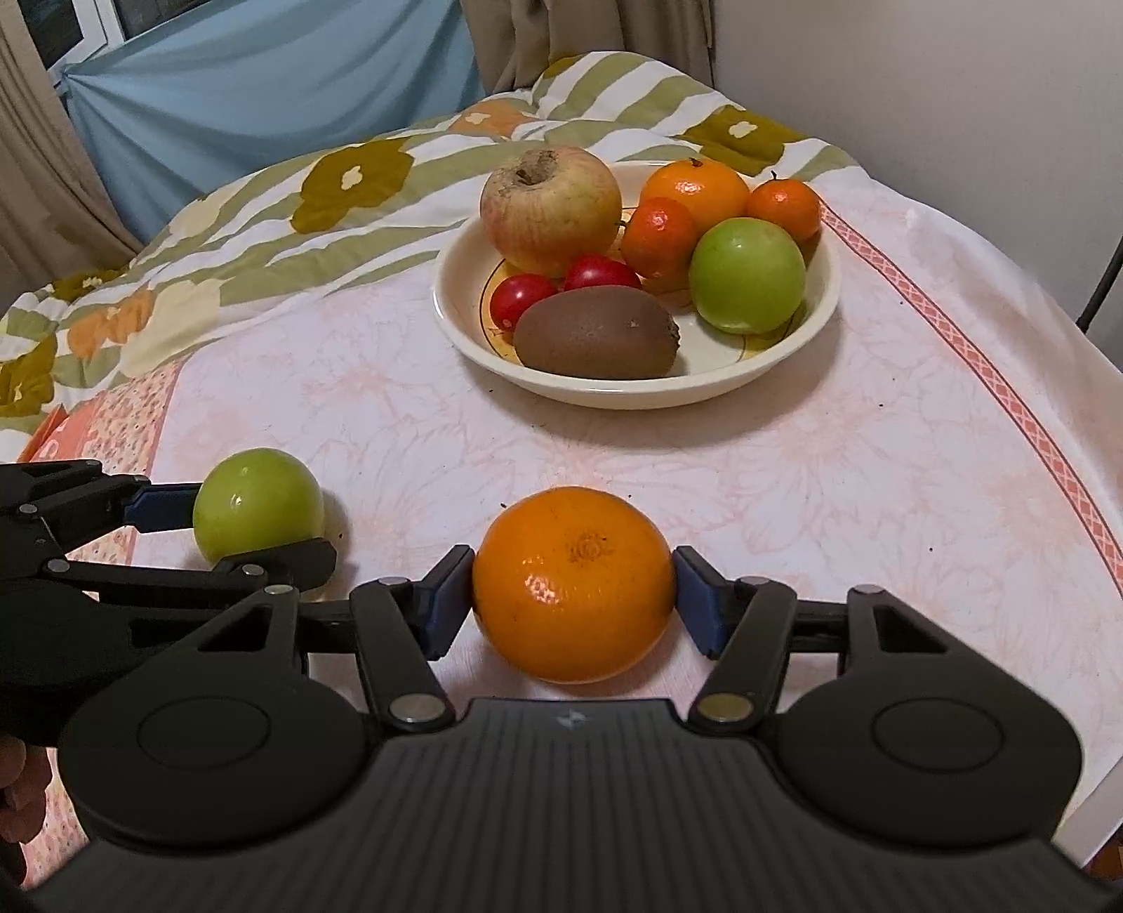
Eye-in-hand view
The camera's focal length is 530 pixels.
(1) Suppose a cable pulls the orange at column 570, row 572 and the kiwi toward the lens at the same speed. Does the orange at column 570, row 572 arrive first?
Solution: yes
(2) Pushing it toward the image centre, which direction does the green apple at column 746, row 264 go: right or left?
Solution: left
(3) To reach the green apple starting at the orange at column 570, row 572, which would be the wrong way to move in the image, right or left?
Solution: left
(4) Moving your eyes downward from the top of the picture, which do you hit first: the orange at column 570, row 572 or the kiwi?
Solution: the kiwi
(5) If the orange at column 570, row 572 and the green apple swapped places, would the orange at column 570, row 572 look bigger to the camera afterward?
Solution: no
